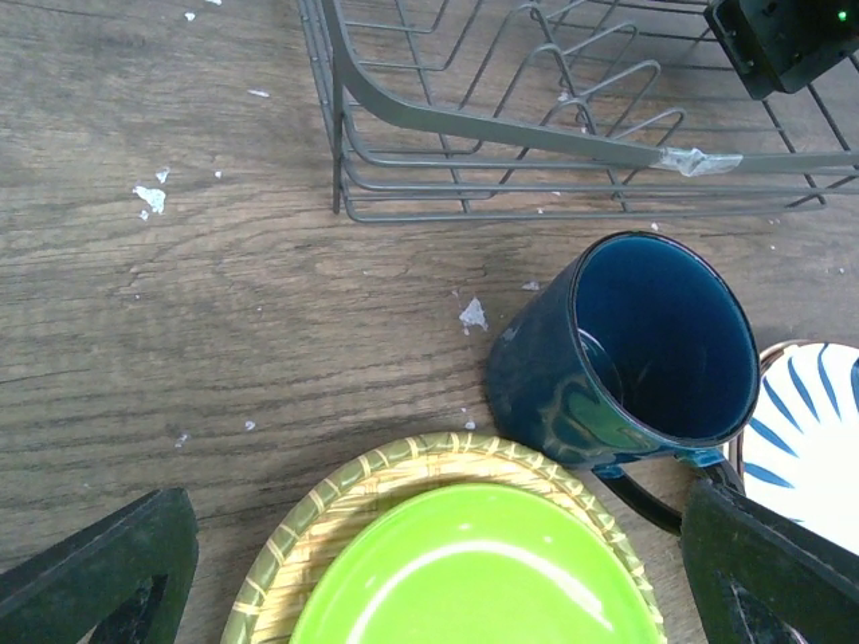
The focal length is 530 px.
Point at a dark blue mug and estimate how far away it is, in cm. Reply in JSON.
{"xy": [627, 362], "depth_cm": 27.3}
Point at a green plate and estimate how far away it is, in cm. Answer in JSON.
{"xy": [475, 562], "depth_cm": 20.7}
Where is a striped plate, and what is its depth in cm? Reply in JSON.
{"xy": [800, 436], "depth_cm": 28.9}
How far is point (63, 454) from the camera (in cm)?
19.2
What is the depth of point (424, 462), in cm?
21.6
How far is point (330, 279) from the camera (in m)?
0.26
